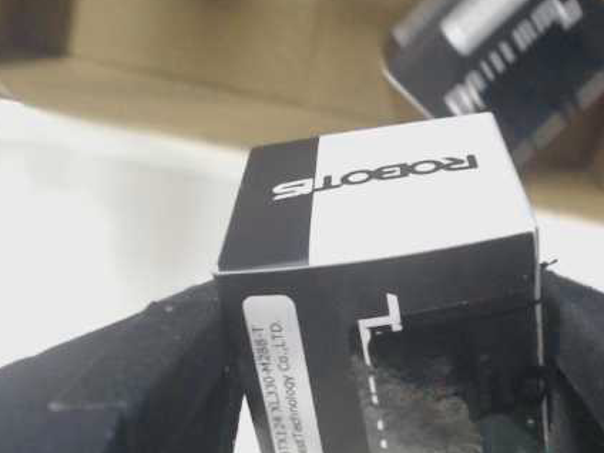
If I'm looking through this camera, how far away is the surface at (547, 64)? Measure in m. 0.273 meters
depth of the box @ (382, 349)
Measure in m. 0.134 meters
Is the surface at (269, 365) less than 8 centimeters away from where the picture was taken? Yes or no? No
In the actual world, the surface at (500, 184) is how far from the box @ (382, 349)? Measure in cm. 3.1 centimeters
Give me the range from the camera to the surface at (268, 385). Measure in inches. 5.4 inches
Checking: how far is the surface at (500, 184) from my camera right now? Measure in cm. 14.0 centimeters
